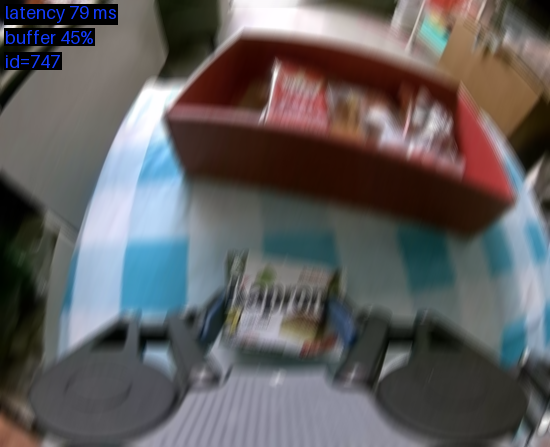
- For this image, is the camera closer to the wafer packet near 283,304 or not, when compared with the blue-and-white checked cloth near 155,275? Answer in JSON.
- {"value": true}
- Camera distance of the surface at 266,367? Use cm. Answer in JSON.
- {"value_cm": 15.2}
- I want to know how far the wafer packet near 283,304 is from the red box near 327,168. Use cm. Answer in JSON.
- {"value_cm": 9.5}
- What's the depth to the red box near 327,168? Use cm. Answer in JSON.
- {"value_cm": 16.7}
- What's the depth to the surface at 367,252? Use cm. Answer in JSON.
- {"value_cm": 18.8}
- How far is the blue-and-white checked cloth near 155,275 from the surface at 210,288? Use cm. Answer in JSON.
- {"value_cm": 4.4}
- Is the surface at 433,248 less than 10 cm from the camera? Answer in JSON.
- {"value": false}
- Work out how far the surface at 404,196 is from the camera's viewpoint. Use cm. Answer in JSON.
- {"value_cm": 17.4}
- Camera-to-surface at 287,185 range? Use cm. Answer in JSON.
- {"value_cm": 19.2}
